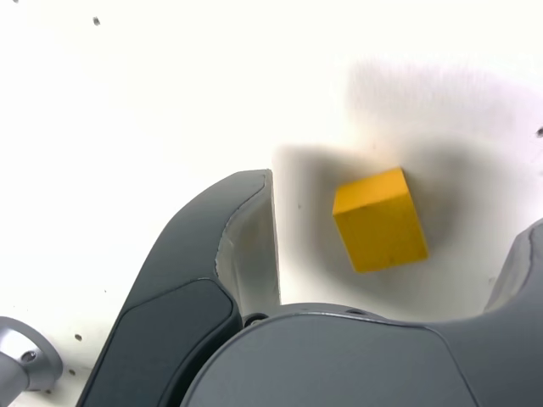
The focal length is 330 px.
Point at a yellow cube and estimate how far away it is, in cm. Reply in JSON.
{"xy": [378, 220], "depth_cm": 17.9}
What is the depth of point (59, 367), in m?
0.375
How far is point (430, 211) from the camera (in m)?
0.205
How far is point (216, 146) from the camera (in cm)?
21.9
